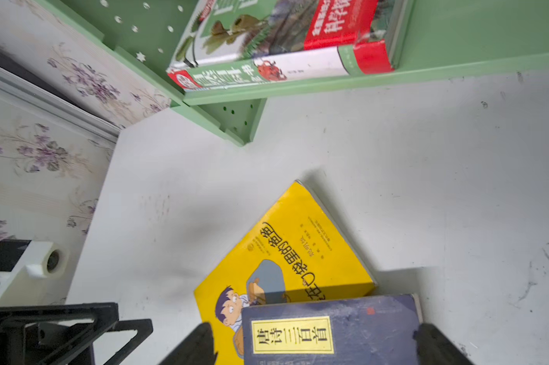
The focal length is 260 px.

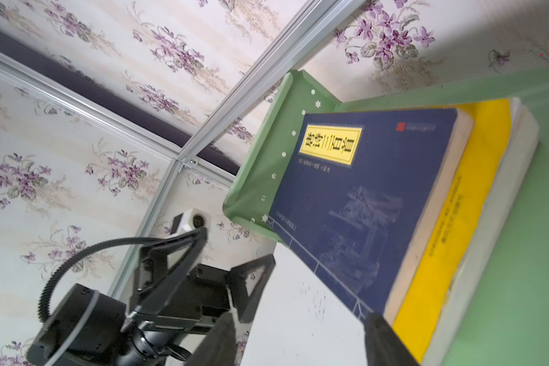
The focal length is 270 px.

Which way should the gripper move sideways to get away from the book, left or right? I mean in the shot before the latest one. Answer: Left.
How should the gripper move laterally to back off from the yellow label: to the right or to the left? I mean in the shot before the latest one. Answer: Right.
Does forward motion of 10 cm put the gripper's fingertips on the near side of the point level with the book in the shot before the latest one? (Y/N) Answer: N.
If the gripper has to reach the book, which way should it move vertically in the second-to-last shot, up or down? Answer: Down.
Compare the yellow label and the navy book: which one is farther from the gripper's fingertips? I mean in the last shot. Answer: The yellow label.
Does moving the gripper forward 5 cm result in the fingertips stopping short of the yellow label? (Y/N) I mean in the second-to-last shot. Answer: Y.
